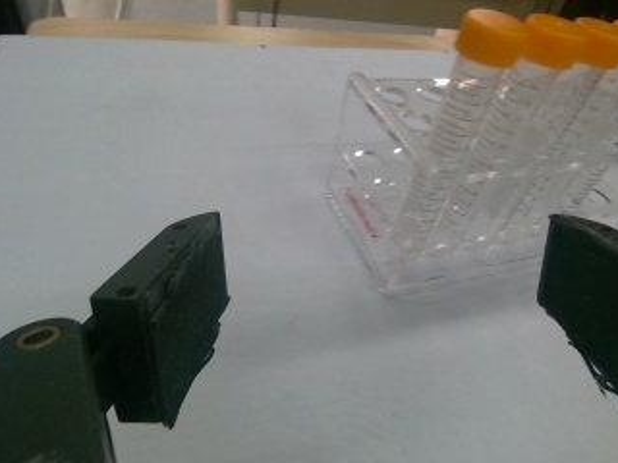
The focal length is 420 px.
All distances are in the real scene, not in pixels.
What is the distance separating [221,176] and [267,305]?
94 mm

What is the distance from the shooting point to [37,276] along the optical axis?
0.184 meters

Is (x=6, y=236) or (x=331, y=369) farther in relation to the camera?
(x=6, y=236)

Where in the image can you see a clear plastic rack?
(364, 215)

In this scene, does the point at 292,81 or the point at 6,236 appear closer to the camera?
the point at 6,236

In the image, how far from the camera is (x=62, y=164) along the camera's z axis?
0.237m

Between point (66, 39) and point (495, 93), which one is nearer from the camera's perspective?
point (495, 93)

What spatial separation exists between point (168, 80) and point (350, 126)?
0.139 meters

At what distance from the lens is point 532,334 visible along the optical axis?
0.192 metres

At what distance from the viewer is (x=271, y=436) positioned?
0.148m

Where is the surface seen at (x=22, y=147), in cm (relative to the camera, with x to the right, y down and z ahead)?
(-15.9, -4.7, 24.4)

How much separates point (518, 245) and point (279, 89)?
0.213m

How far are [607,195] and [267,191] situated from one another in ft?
0.696

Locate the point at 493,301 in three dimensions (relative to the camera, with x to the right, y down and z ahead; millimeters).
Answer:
(93, 35, 204)

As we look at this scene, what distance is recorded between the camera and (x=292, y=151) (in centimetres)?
27.5

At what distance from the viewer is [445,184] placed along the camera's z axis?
0.157 metres

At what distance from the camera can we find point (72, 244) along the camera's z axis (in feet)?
0.652

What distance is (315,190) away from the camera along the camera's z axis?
0.249 metres
